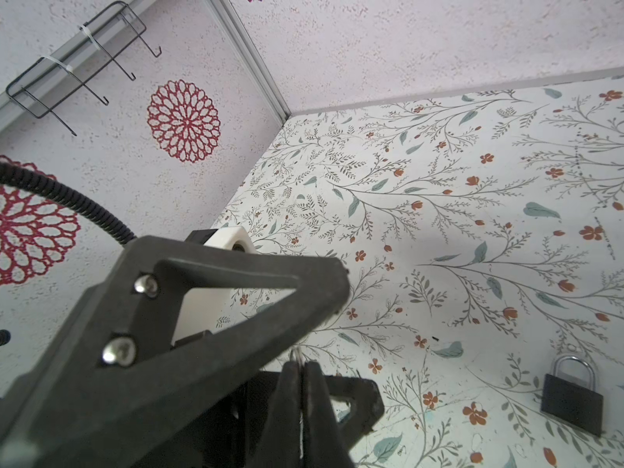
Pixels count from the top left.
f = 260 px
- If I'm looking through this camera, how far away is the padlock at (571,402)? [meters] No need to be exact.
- 0.20 meters
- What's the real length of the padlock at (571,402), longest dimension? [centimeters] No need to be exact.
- 5 centimeters
